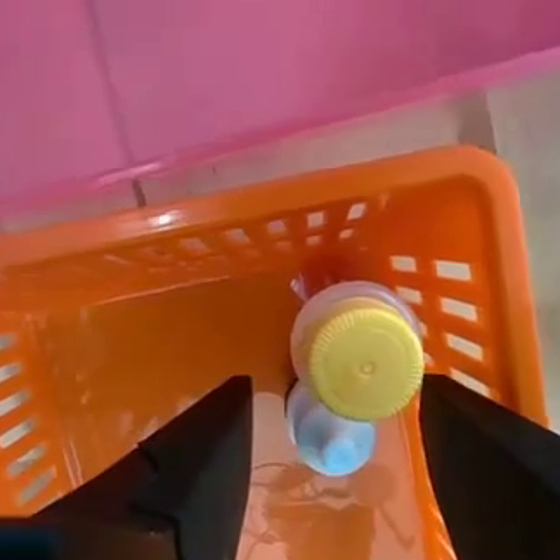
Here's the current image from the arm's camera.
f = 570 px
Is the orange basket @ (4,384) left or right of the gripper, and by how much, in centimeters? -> 7.7 cm left
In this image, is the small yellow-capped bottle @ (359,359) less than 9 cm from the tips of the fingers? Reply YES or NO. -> YES
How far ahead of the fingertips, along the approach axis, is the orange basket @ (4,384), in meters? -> 0.019 m
